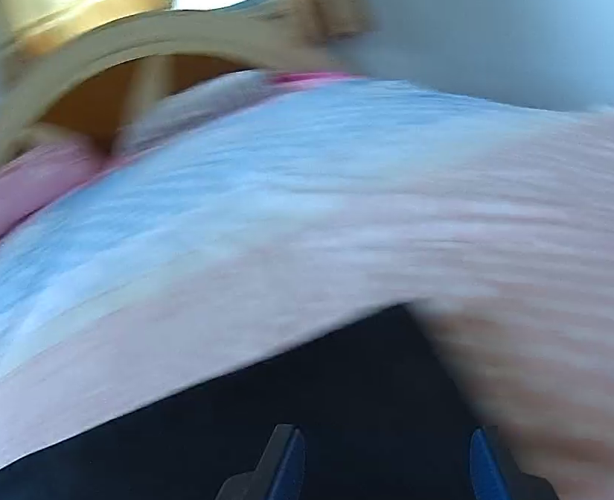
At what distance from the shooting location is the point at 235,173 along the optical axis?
0.71 meters

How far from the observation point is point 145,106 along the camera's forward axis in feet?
5.61

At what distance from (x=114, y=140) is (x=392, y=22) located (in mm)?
1254

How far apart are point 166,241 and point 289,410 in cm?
40.6

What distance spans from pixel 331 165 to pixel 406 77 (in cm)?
154.7

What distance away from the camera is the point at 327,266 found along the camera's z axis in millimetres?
340

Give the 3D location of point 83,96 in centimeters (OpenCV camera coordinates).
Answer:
(-92.0, -64.1, 163.1)

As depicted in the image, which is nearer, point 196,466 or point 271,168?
point 196,466

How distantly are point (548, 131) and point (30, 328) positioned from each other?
658mm

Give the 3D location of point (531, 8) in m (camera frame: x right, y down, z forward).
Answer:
(0.727, -0.878, 1.296)

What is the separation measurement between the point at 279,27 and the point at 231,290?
163.1 centimetres

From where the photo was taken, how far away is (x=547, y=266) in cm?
23.5

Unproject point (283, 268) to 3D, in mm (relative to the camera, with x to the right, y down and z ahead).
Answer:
(-19, 15, 369)

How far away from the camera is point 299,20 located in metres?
1.69

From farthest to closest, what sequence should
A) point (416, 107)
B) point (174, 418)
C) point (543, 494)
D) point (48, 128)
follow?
1. point (48, 128)
2. point (416, 107)
3. point (174, 418)
4. point (543, 494)

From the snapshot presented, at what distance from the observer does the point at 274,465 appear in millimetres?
95

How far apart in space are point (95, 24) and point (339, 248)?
179.7 centimetres

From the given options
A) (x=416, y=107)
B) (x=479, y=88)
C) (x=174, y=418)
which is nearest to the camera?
(x=174, y=418)

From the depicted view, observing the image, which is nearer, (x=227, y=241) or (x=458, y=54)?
(x=227, y=241)

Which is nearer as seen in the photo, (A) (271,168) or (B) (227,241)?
(B) (227,241)

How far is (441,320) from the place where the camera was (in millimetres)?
229

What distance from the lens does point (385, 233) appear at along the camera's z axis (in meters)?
0.34

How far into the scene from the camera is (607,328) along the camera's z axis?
7.13 inches
